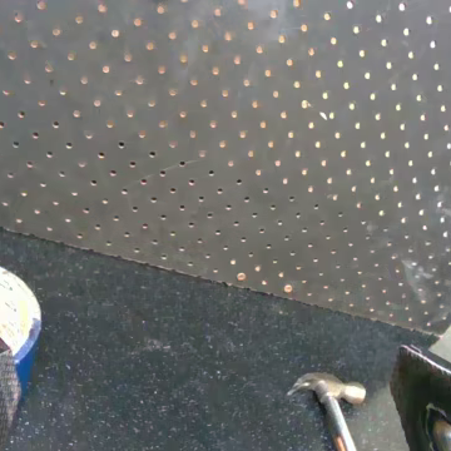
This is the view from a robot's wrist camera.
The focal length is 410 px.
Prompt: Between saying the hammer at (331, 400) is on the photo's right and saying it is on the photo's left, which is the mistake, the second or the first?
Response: the second

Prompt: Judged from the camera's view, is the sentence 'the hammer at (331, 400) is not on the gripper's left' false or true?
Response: true

